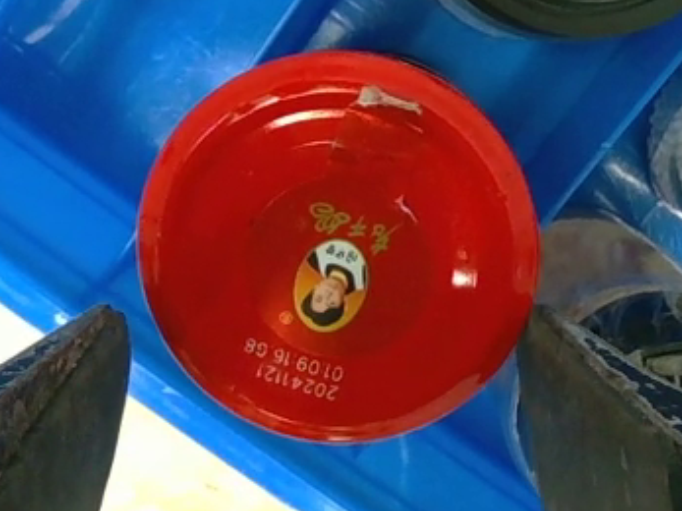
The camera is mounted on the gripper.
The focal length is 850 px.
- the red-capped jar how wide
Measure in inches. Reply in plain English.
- The width of the red-capped jar is 2.5 inches.
